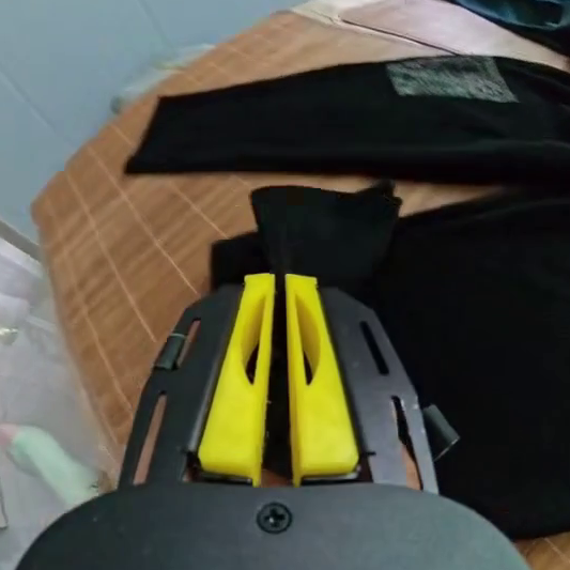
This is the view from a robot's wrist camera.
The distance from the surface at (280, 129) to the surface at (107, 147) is 54.8 centimeters.
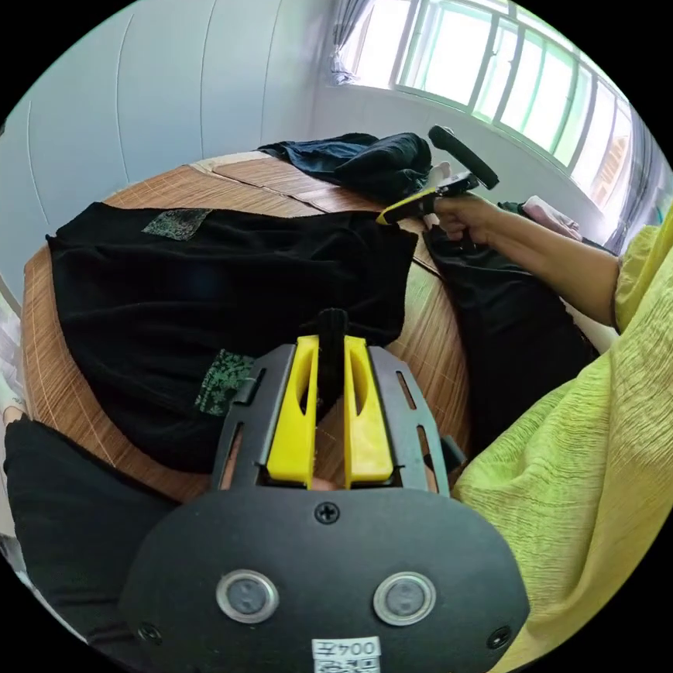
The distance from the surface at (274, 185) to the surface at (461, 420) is 125.6 centimeters.
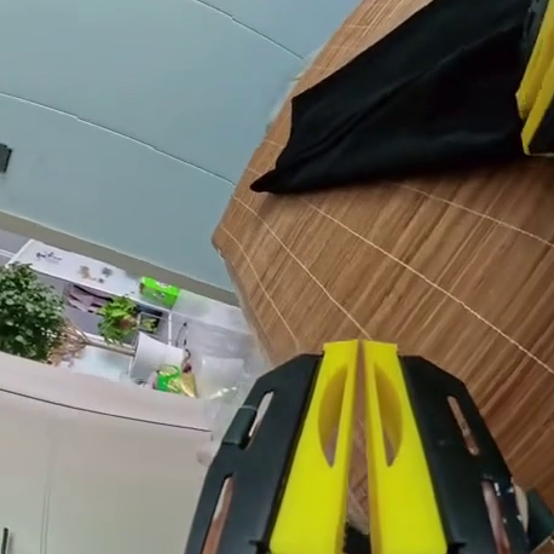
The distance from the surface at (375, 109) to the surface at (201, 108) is 149.0 centimeters.
